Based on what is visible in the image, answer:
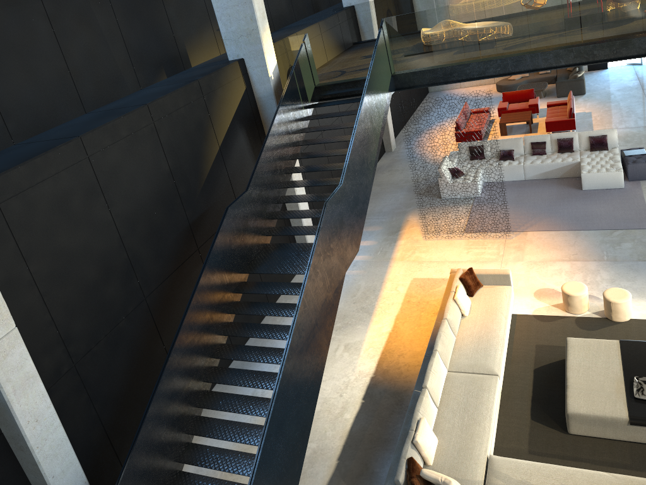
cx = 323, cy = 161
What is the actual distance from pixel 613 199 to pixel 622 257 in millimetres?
2344

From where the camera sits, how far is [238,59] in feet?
36.2

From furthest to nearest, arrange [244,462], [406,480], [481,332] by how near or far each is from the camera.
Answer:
1. [481,332]
2. [244,462]
3. [406,480]

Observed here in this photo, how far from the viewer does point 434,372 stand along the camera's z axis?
301 inches

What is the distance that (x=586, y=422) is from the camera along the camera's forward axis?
6.82m

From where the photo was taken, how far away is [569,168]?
44.3ft

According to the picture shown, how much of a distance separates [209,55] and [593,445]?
32.5 feet

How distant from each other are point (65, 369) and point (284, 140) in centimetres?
531

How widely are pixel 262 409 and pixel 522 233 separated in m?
6.89

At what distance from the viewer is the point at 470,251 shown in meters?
11.6

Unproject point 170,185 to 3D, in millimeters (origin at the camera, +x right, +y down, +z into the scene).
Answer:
(-2449, 381, 8863)

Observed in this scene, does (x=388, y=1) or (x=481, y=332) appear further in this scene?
(x=388, y=1)

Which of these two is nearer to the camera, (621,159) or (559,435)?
(559,435)

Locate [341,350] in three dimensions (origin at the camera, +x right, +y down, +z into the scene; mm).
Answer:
(322, 3271, 9577)

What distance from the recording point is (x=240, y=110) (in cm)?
1084

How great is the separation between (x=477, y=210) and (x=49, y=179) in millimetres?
8404

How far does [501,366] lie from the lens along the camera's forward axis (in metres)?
7.94

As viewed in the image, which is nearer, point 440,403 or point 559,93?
point 440,403

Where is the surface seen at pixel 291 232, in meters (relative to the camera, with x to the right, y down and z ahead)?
(-0.54, 1.23, 9.56)

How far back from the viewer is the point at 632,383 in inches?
277

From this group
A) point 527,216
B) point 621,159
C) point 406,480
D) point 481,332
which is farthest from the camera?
point 621,159

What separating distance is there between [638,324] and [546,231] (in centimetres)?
325

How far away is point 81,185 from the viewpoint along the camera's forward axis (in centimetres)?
731
